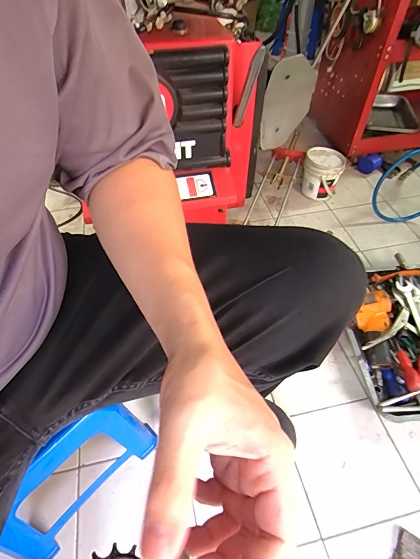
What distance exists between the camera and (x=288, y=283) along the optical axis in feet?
0.998

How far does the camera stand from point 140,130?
11.00 inches

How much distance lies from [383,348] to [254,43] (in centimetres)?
68.4

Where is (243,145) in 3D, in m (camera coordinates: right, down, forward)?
(0.092, -0.367, 0.910)

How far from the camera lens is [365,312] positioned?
29.41 inches

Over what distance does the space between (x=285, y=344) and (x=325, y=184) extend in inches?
34.09

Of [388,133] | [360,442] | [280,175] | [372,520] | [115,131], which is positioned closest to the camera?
[115,131]

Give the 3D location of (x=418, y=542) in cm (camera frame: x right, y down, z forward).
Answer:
(34.3, 43.2, 54.7)

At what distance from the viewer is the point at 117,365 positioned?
0.326 m

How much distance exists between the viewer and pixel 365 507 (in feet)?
1.912

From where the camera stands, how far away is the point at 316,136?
1.397 metres

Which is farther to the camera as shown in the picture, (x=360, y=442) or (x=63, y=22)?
(x=360, y=442)

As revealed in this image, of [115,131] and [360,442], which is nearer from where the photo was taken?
[115,131]

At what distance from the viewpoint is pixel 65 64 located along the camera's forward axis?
206mm

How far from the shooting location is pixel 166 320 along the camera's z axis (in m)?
0.230

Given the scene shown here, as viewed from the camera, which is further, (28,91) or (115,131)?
(115,131)

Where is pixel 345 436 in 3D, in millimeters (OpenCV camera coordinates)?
(267, 309, 656)

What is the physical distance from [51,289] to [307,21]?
1315 mm

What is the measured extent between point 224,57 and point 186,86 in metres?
0.083

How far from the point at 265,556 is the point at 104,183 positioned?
0.284 metres

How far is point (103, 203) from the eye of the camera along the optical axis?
295 millimetres

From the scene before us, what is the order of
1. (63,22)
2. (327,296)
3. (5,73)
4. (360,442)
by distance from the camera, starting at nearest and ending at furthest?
(5,73), (63,22), (327,296), (360,442)

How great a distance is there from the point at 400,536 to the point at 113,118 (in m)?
0.742
